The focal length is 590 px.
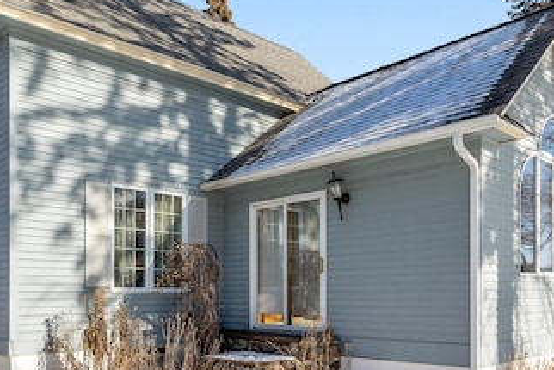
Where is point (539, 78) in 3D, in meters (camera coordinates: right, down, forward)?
(3.65, -1.48, 8.61)

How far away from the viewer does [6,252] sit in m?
7.46

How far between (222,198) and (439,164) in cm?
403

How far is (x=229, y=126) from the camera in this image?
1056cm

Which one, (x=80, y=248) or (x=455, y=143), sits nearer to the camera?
(x=455, y=143)

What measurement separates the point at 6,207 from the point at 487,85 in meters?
6.36

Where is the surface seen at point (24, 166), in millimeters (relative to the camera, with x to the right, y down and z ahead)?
(-3349, -251, 7672)

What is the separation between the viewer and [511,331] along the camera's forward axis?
7.56 metres

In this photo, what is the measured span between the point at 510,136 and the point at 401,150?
125 centimetres

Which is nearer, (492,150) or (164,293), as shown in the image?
(492,150)

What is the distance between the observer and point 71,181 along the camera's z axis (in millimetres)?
8141

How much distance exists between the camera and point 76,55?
844cm

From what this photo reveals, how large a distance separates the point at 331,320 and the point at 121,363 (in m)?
2.88

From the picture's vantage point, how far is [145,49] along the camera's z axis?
353 inches

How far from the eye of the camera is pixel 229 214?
10.0 meters

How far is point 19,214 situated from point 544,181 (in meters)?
7.30

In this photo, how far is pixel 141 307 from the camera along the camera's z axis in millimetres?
8652

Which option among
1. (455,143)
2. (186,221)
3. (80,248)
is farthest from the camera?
(186,221)

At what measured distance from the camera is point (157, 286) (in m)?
8.88

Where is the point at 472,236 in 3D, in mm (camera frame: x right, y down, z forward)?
(2204, 592, 6875)

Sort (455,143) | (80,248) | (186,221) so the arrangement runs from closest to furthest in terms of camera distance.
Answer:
(455,143) → (80,248) → (186,221)

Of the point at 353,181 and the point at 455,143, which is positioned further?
the point at 353,181

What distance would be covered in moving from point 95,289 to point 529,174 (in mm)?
6227
